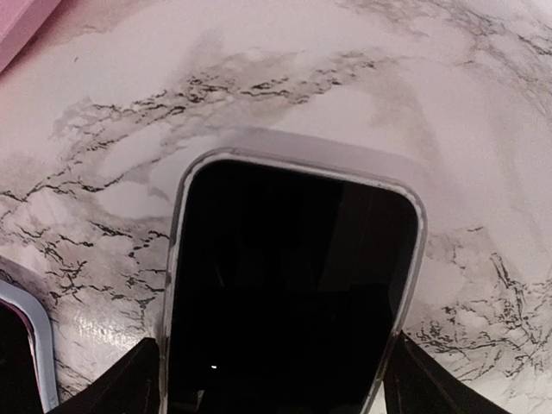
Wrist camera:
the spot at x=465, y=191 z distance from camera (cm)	9.5
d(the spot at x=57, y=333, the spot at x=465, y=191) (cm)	17.3
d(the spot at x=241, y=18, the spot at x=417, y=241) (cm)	9.9
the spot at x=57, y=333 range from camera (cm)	9.5
